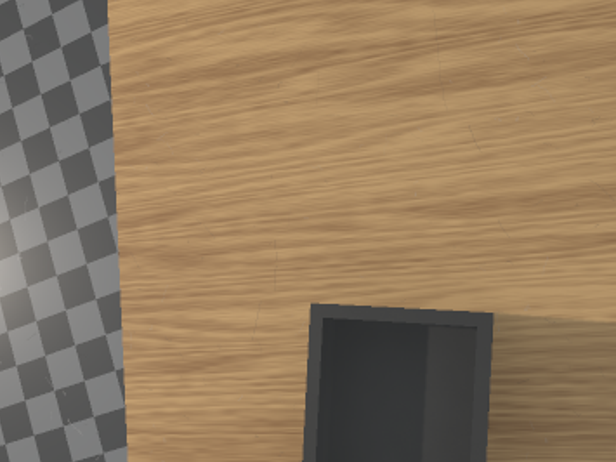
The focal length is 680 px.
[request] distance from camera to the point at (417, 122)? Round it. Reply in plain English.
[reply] 12 inches or so.
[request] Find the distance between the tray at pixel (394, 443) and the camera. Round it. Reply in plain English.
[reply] Maybe 11 inches.
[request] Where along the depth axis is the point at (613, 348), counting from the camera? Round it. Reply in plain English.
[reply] Looks like 11 inches.
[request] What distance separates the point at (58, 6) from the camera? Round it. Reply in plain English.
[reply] 14 inches from the camera.
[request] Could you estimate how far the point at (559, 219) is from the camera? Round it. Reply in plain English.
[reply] 11 inches or so.
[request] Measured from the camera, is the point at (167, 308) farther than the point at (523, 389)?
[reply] yes
